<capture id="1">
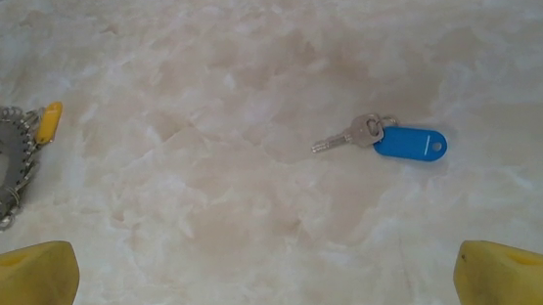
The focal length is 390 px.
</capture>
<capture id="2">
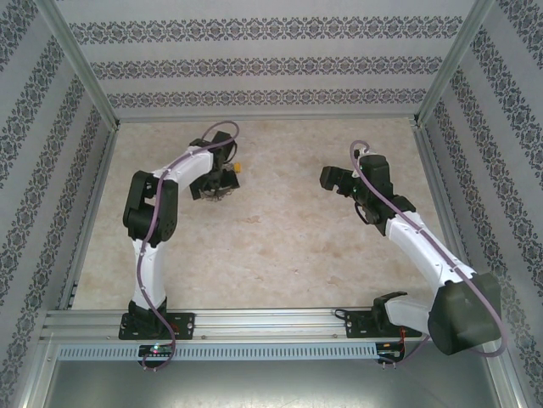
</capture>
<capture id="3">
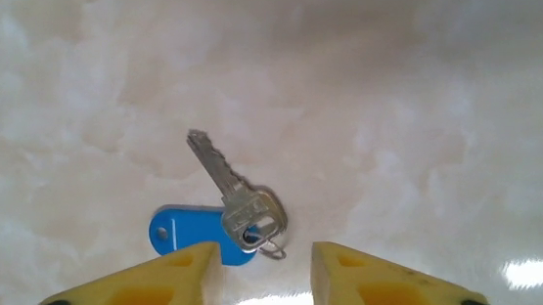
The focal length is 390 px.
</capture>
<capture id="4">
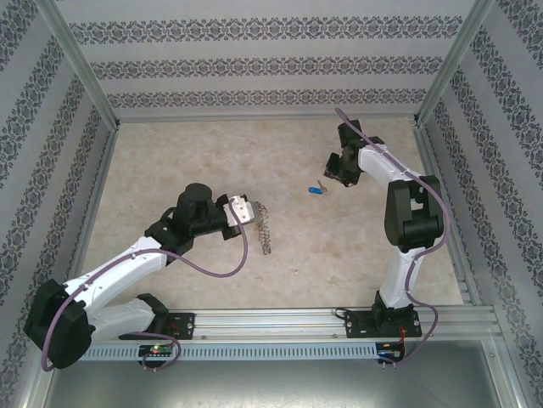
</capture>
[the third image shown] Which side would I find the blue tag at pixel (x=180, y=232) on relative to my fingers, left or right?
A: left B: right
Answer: A
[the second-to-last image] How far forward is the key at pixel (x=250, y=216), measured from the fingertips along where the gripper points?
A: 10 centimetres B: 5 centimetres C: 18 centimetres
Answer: B
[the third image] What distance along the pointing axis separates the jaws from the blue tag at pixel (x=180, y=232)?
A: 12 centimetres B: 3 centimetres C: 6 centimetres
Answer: C
